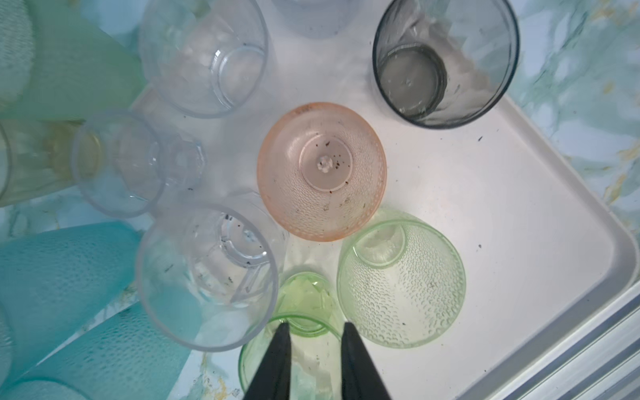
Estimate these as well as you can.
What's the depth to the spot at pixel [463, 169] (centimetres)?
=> 22.1 cm from the camera.
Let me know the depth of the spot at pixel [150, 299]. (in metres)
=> 0.159 m or so.
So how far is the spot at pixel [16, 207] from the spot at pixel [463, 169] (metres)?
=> It's about 0.418 m.
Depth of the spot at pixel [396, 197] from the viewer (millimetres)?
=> 228 mm, roughly.
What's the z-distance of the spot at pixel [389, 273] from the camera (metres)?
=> I'd estimate 0.158 m.
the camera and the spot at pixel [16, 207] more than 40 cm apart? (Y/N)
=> N
